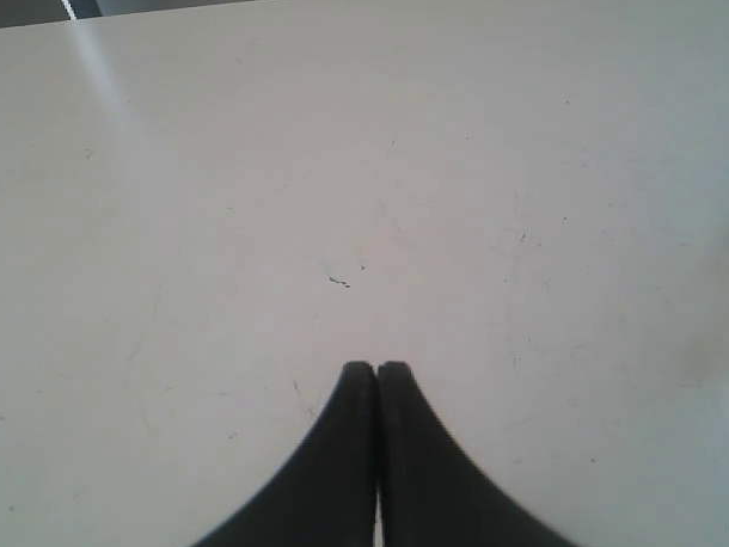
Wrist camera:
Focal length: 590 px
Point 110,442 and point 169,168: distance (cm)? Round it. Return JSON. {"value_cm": 22}
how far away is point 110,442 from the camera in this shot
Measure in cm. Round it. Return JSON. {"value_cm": 27}
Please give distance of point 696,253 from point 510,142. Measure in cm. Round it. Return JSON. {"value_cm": 14}
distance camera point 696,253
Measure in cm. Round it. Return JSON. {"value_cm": 32}
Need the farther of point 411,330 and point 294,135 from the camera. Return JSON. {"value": "point 294,135"}
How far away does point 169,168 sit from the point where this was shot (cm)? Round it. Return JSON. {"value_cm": 43}
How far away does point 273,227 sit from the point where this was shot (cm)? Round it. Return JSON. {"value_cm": 37}
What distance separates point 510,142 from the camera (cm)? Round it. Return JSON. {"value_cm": 41}
